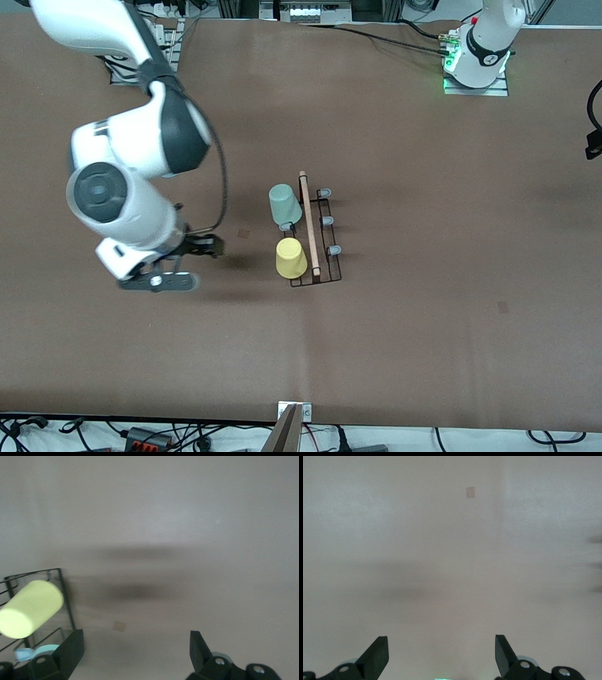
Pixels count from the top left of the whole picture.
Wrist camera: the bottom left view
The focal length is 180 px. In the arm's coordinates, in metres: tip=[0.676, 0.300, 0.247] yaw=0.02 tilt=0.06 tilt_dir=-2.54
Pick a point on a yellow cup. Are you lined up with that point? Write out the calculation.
Yellow cup: pixel (28, 609)
Where the gripper would land: (150, 579)
Offset right in the picture ≈ -0.177 m
Offset up in the picture ≈ -0.015 m
Picture right, in the arm's axes = (cos(yaw), sin(yaw)) = (cos(0.02), sin(0.02)) = (1.000, 0.020)
Picture up, in the arm's axes = (-sin(yaw), cos(yaw)) = (-0.020, 1.000)
Move = offset right * picture right + offset up * picture up = -0.177 * (1.000, 0.020) + (-0.015) * (-0.020, 1.000) = (-0.177, -0.019) m
Target = tip + move = (0.676, 0.300) + (-0.177, -0.019) = (0.499, 0.281) m
Length of the move = sqrt((-0.177)^2 + (-0.019)^2) = 0.178 m
Lined up (within 0.02 m)? 0.178 >= 0.02, so no
